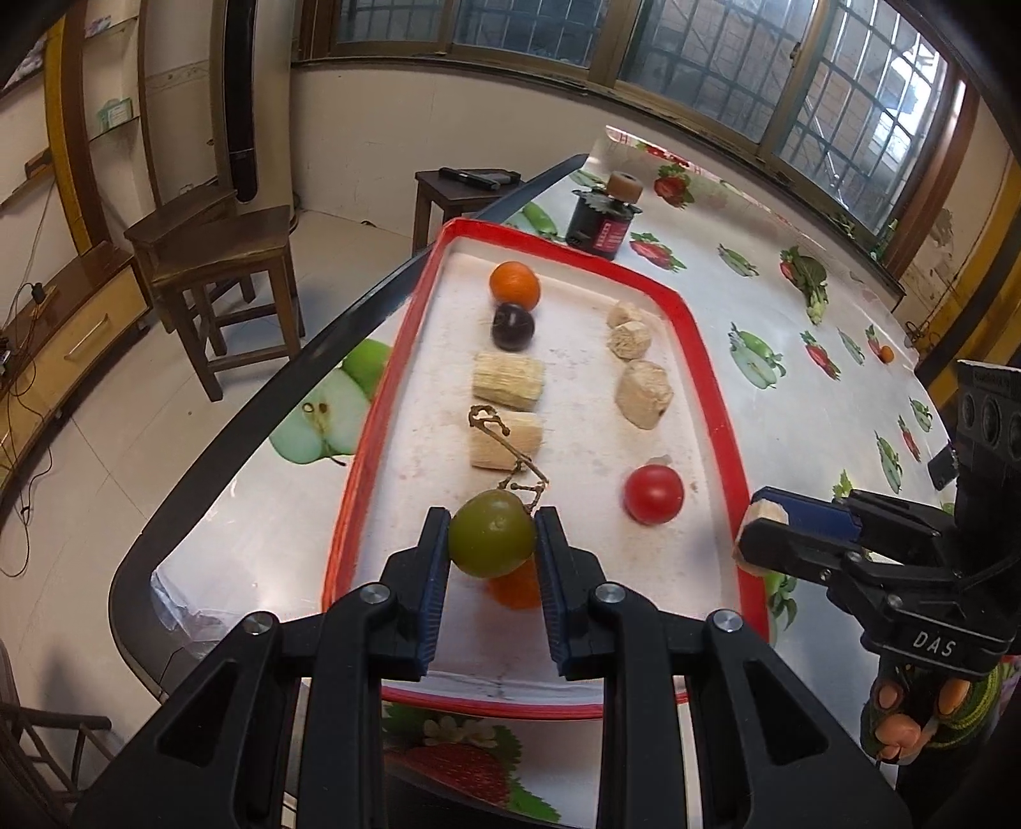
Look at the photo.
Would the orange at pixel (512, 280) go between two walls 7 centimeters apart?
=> Yep
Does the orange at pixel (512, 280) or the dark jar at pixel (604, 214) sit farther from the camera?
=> The dark jar
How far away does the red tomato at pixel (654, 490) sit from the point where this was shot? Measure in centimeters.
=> About 18.1 centimeters
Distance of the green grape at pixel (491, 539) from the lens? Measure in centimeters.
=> About 10.9 centimeters
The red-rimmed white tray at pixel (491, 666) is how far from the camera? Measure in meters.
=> About 0.143 meters
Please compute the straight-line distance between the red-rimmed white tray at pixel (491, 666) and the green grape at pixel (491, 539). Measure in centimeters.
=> About 7.8 centimeters
